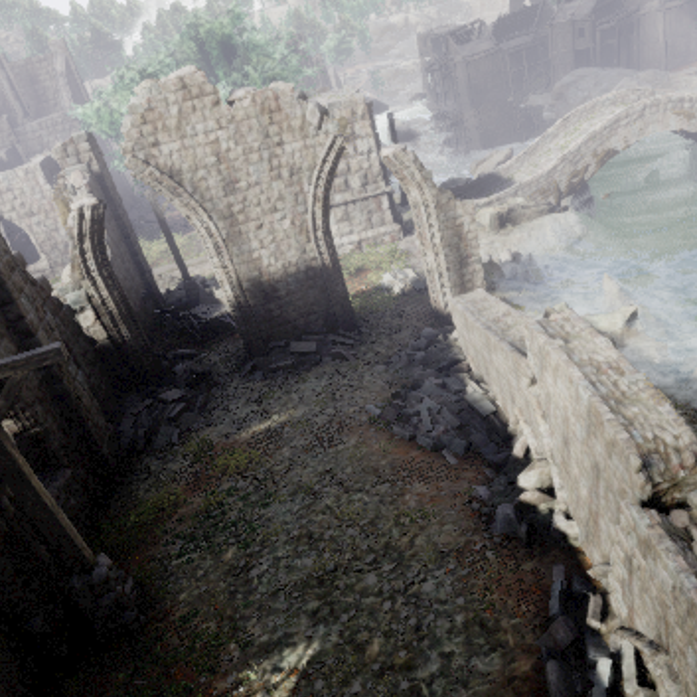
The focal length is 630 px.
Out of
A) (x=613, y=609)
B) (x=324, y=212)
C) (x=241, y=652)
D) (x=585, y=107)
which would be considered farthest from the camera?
(x=585, y=107)

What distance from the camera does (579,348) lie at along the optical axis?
8.89 meters

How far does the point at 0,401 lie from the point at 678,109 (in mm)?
33073

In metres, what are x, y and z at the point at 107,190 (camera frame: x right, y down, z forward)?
(-8.95, -5.79, 26.56)

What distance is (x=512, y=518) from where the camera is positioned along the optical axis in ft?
31.9

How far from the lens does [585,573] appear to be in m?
8.39

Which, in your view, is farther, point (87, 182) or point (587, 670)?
point (87, 182)

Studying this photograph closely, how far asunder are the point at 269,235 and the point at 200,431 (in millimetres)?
5744

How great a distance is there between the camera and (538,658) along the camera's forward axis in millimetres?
7334

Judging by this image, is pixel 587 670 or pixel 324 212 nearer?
pixel 587 670

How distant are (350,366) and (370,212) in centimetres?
1328

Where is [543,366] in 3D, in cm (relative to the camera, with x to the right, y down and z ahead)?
(303, 29, 946)

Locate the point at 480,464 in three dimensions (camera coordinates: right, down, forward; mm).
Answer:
(2610, 2295, 11959)

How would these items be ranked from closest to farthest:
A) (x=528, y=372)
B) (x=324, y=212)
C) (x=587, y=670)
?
(x=587, y=670), (x=528, y=372), (x=324, y=212)

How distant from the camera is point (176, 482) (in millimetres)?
14412

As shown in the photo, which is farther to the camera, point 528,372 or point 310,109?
point 310,109

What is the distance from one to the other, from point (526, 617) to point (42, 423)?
397 inches

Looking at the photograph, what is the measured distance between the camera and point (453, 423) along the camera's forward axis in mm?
13181

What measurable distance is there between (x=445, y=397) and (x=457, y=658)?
22.5 ft

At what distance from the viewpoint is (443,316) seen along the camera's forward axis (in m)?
20.3

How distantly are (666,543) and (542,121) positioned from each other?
67668mm

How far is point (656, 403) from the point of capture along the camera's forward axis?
282 inches

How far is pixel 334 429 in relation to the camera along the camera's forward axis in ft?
48.0
